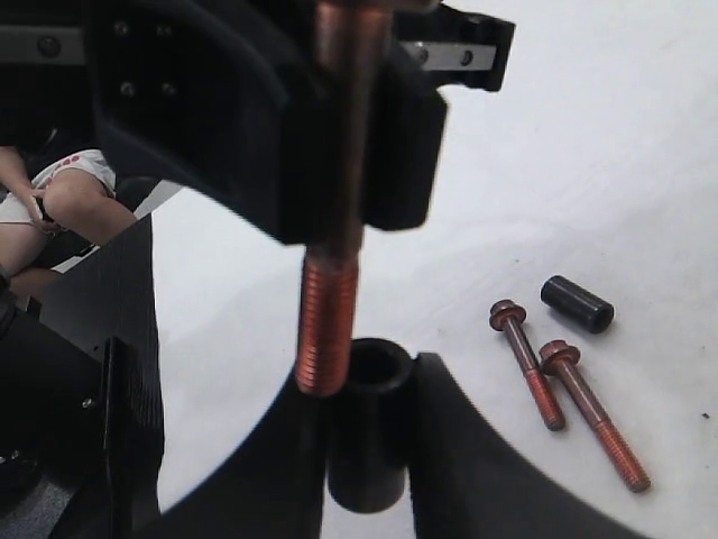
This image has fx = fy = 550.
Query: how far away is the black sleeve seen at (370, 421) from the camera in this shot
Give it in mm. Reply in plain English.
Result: Measured from the camera, the black sleeve seen at (370, 421) is 104 millimetres away.
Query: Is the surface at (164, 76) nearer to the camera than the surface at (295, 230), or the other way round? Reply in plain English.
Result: Out of the surface at (295, 230) and the surface at (164, 76), closest to the camera is the surface at (295, 230).
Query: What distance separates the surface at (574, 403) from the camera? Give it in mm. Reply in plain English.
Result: Along the camera's viewing axis, the surface at (574, 403) is 264 millimetres out.
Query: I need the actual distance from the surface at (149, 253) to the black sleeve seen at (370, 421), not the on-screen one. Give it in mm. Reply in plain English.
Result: The distance of the surface at (149, 253) from the black sleeve seen at (370, 421) is about 546 millimetres.
